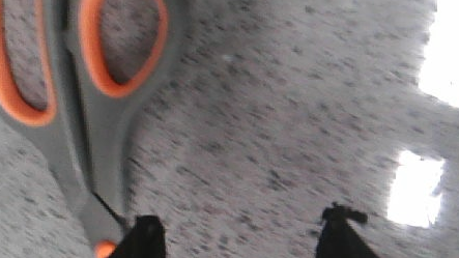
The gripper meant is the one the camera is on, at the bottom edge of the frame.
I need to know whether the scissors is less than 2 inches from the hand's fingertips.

no

